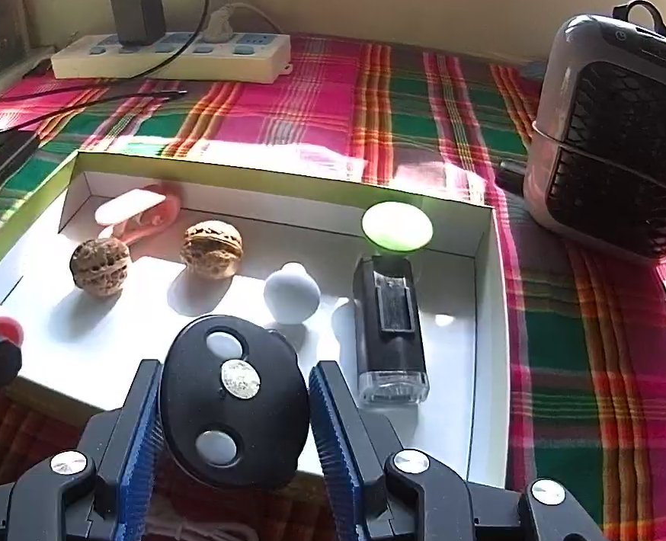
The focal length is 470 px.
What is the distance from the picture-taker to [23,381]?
141 mm

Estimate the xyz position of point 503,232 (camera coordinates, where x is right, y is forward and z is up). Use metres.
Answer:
(0.104, 0.270, 0.022)

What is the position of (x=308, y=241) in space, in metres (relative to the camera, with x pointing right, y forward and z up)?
(-0.013, 0.248, 0.015)

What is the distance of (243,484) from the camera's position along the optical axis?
0.327 feet

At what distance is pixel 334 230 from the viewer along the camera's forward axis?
0.829ft

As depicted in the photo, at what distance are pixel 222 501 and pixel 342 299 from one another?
108 millimetres

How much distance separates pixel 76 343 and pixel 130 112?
24.2 cm

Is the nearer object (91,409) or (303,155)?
(91,409)

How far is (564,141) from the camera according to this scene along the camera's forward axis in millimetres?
226

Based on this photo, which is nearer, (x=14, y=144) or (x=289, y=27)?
(x=14, y=144)

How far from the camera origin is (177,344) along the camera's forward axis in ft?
0.358

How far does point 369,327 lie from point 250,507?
84 mm

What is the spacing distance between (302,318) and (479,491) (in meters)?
0.134

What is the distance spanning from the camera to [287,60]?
0.425m

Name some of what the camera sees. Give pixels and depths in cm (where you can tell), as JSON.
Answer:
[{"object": "white cable", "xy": [207, 537]}, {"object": "small heater", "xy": [626, 132], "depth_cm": 20.5}]

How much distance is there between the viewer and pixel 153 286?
220 mm

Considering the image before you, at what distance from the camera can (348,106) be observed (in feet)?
1.216

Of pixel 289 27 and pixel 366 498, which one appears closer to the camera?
pixel 366 498
